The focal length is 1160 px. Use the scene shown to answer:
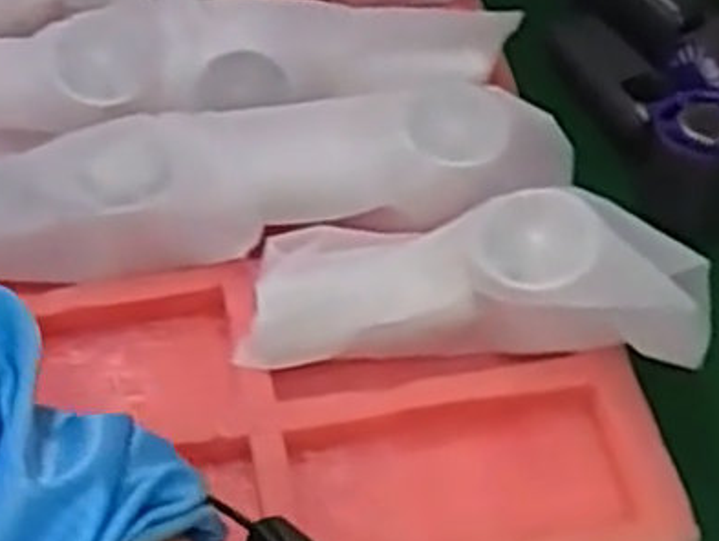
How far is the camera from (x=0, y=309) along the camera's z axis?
388 millimetres

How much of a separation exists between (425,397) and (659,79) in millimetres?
246

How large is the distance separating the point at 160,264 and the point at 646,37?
1.046 ft

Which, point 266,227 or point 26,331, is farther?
point 266,227

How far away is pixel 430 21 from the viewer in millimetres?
599

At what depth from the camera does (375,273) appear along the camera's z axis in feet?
1.699

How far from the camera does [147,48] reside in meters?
0.579

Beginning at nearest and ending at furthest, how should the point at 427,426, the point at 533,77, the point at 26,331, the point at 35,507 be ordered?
the point at 35,507, the point at 26,331, the point at 427,426, the point at 533,77

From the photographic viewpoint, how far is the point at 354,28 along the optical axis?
1.943 ft

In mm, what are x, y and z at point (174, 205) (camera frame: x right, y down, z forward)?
(-83, -29, 520)

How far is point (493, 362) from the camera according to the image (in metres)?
0.535

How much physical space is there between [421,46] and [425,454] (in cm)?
21.4

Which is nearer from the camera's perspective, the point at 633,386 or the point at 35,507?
the point at 35,507

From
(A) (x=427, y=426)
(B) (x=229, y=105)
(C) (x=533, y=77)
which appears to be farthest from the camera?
(C) (x=533, y=77)

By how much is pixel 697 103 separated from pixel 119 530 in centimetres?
39.6

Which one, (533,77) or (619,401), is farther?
(533,77)

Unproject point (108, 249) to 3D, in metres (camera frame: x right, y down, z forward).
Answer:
(-0.117, -0.010, 0.534)

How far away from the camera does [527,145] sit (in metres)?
0.562

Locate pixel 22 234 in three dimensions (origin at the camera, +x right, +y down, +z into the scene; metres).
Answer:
(-0.154, -0.016, 0.522)

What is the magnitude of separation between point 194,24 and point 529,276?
0.720 ft

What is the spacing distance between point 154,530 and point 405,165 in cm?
23.8

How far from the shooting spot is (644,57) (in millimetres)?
681

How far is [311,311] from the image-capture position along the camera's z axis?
0.515 metres
